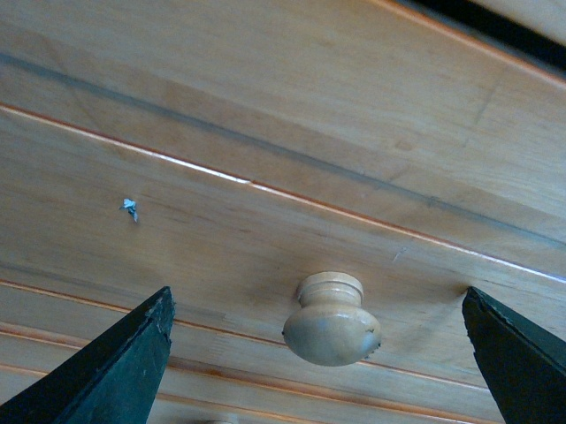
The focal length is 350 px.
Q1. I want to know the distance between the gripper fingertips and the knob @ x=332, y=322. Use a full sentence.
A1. From the fingertips, the distance to the knob @ x=332, y=322 comes to 15 mm.

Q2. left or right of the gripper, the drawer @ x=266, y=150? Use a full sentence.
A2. Measured against the claw, the drawer @ x=266, y=150 lies left.

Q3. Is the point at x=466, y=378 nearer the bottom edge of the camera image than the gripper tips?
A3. Yes.

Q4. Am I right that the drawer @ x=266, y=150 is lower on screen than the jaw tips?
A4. No.

